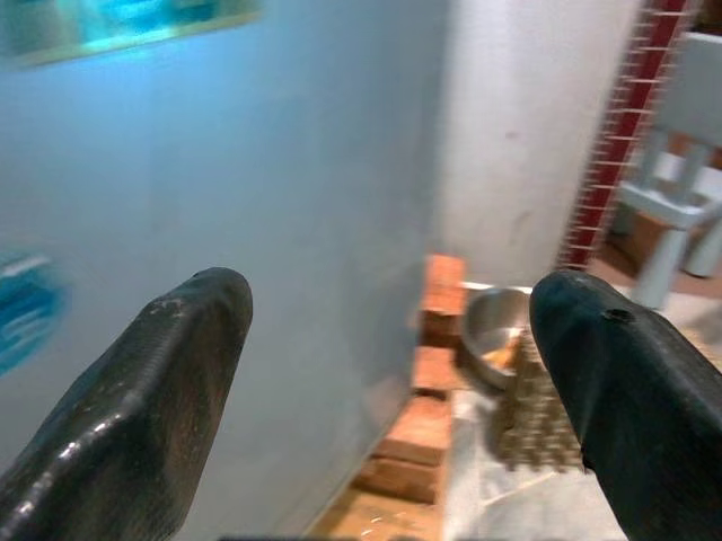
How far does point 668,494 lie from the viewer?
62 millimetres

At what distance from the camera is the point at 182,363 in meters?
0.067

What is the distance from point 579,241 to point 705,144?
1.092 feet

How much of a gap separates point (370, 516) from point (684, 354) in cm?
86.7

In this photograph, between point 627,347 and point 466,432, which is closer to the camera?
point 627,347

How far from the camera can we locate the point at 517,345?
79.3cm

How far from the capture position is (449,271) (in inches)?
39.53

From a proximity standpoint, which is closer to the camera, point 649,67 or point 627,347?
point 627,347

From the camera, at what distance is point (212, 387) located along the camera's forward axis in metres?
0.079

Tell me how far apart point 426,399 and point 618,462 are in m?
0.737

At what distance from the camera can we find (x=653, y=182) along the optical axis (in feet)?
3.640

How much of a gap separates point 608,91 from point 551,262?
37.2 centimetres

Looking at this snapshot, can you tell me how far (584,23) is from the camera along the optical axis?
81.4 cm

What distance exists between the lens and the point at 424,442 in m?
0.732

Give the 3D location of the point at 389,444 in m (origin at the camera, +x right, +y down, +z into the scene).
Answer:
(0.036, 0.288, 0.750)

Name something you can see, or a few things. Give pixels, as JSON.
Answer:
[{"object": "door", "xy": [281, 169]}]

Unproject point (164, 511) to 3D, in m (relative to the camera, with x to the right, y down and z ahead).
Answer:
(-0.029, 0.035, 0.066)
